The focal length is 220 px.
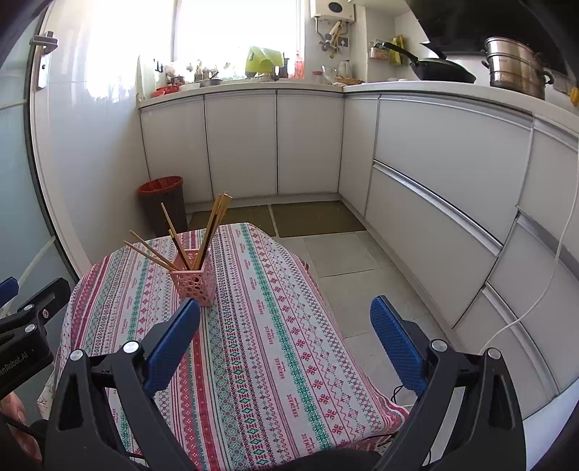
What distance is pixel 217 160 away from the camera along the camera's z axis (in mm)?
1199

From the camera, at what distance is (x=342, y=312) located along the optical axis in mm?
735

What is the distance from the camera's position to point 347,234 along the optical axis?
3.789 feet

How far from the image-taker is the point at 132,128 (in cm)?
87.2

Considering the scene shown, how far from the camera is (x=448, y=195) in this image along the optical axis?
53.7 centimetres

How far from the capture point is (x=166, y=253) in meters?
0.579

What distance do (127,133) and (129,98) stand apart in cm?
21.2

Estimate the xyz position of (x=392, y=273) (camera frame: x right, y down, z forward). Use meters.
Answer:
(0.469, 0.149, 0.895)

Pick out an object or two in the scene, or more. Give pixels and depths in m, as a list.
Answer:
- chopsticks [212, 228]: 0.407 m

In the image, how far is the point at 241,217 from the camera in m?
1.305

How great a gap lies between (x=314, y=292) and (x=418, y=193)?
1.750 ft

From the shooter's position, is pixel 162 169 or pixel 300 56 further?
pixel 300 56

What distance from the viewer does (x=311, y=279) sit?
1.759 ft

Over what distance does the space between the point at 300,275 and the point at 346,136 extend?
3.316 feet

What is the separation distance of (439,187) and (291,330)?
60.9cm

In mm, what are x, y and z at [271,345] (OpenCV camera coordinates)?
(-24, 189, 365)

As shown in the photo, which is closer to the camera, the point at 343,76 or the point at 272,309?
the point at 272,309

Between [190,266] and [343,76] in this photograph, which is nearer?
[190,266]
